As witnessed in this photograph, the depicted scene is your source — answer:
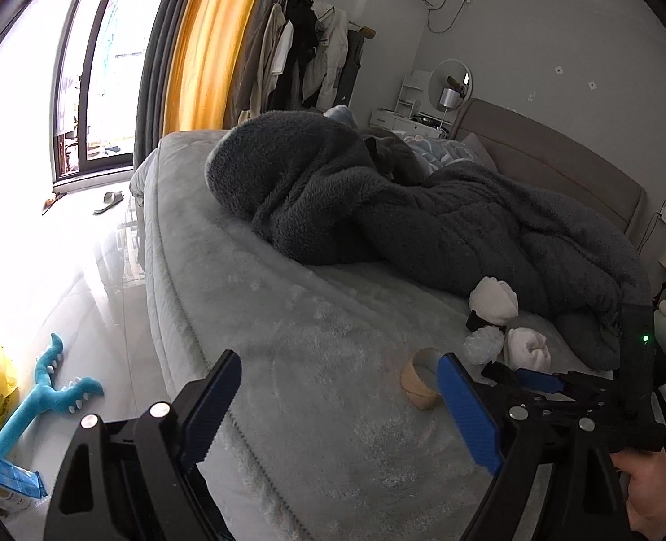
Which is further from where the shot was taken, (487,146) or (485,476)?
(487,146)

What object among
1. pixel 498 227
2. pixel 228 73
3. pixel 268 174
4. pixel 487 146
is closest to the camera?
pixel 268 174

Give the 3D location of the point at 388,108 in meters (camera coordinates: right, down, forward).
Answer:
(0.519, -1.539, 2.249)

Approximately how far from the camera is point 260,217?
1.089 feet

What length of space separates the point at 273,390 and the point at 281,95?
1766 mm

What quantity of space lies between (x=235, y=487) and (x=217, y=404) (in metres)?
0.113

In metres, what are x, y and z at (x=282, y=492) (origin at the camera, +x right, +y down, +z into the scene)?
(-0.032, 0.133, 0.124)

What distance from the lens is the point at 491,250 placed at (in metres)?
0.363

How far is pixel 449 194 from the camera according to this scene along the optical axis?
0.442 m

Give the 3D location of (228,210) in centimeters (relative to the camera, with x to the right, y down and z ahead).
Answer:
(-15.9, -9.2, 39.1)

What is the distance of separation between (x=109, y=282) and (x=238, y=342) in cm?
89.9

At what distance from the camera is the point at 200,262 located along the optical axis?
289 millimetres

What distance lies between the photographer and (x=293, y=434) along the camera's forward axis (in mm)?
158

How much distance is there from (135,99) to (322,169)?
205.4 centimetres

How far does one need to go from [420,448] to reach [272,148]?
0.337 m

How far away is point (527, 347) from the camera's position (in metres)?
0.228

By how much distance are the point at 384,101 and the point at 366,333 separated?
2.572m

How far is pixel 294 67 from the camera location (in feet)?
4.459

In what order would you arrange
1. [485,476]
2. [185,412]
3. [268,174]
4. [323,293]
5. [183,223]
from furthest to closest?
[183,223] → [268,174] → [323,293] → [485,476] → [185,412]

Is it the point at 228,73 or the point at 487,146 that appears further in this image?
the point at 487,146

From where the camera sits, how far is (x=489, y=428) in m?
0.063

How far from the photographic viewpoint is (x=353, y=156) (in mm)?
360

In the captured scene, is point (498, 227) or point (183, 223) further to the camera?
point (498, 227)
